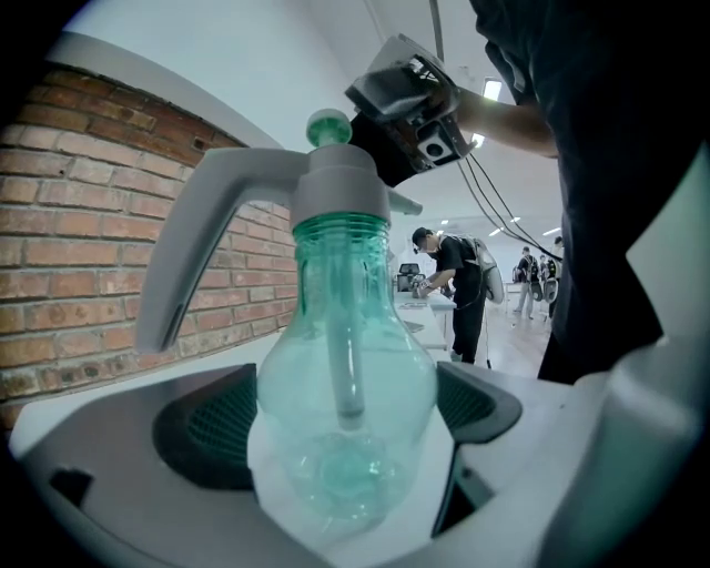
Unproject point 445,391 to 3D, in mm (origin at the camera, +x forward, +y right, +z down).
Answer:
(67, 45, 52)

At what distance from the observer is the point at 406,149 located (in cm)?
14.3

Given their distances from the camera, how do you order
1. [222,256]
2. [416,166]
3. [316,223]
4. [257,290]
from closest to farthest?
[316,223] < [416,166] < [222,256] < [257,290]

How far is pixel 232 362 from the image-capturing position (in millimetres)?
359

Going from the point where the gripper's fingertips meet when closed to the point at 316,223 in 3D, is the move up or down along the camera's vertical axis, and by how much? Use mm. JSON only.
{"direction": "up", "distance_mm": 84}

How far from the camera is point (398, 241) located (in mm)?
3315

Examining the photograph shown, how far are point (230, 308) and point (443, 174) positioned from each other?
384.7 centimetres

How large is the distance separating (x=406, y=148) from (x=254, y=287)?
0.590 metres

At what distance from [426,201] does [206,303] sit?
391.5 centimetres

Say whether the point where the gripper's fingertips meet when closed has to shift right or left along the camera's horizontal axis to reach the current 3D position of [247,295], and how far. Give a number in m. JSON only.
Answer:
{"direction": "left", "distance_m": 0.366}

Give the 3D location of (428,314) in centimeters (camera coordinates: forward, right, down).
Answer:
(83.3, 40.0, 15.7)

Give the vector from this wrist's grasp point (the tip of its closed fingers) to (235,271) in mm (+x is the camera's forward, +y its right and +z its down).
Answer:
(366, -386, -98)

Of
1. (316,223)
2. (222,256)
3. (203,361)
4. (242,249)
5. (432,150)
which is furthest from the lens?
(242,249)

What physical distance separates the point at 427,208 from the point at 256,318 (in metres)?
3.800

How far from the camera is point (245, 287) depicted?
51.0cm

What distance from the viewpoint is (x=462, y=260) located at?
1.406 m

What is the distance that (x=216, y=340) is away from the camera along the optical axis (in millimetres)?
398

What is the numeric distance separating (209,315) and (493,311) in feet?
17.341

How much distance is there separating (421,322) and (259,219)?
78.4 centimetres

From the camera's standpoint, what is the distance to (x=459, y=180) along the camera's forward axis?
2.644 m

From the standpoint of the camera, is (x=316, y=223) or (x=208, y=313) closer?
(x=316, y=223)

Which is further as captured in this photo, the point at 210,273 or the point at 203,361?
the point at 210,273

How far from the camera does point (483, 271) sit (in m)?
1.376

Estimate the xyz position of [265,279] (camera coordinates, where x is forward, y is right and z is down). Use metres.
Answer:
(0.595, -0.331, -0.022)

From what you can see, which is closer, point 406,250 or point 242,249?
point 242,249

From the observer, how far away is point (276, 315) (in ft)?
2.083

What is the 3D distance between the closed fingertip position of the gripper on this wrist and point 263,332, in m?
0.581
